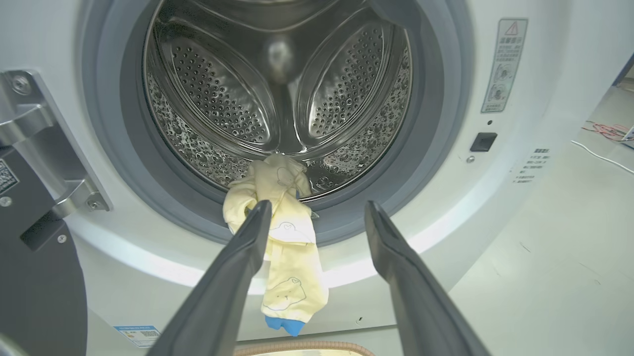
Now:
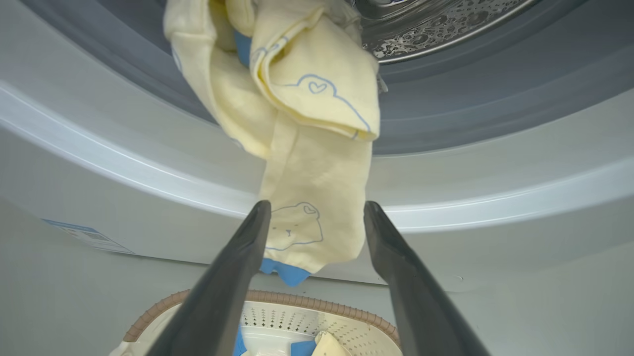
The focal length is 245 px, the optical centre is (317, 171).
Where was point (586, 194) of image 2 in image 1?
[441, 235]
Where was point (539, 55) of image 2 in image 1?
[382, 187]
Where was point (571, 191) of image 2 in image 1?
[434, 235]
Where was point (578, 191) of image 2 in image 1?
[437, 234]
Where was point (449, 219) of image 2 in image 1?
hidden
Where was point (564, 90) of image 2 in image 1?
[393, 201]
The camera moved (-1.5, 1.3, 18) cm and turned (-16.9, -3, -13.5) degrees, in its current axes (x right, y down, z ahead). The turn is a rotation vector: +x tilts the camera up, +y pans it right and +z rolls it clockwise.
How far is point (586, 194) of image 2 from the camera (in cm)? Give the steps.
Same point in image 1: (441, 235)
Lens distortion: too large to triangulate
Depth ≈ 16.2 cm
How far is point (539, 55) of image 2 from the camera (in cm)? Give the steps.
Same point in image 1: (382, 187)
Lens distortion: too large to triangulate
Depth ≈ 12.4 cm
